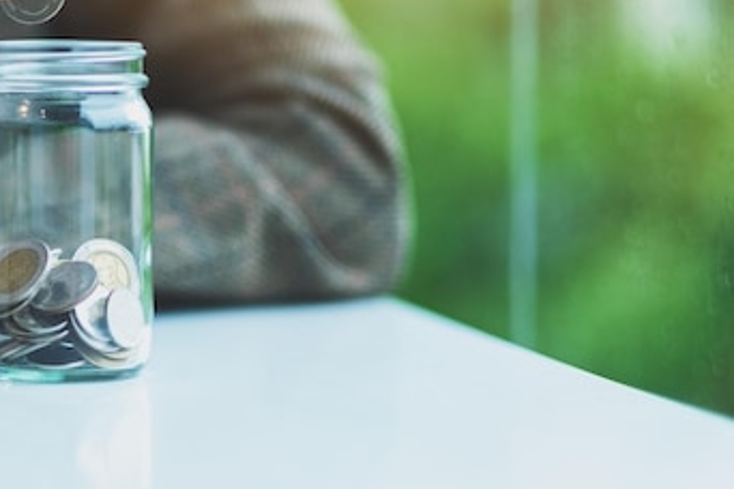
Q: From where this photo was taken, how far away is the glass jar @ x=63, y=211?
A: I'd estimate 3.3 ft.
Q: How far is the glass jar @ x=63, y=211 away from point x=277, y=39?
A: They're about 0.9 ft apart.
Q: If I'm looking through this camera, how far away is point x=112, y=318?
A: Around 3.0 ft.
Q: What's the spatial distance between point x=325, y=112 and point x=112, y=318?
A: Around 1.0 ft, point to point.
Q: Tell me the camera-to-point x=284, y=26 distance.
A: About 4.1 ft from the camera.
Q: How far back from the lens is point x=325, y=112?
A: 4.0 ft from the camera.
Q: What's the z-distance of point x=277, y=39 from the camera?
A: Estimated at 4.1 ft.
